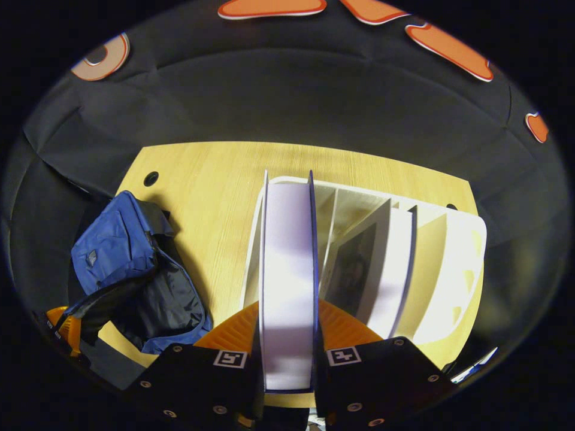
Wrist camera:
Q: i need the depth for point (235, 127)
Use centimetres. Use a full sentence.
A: The camera sees point (235, 127) at a depth of 40 cm.
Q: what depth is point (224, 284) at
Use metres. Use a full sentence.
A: From where the picture was taken, point (224, 284) is about 0.34 m away.
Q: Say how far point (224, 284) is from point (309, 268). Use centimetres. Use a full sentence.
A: The direct distance between point (224, 284) and point (309, 268) works out to 29 cm.
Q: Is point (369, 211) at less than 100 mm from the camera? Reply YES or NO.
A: NO.
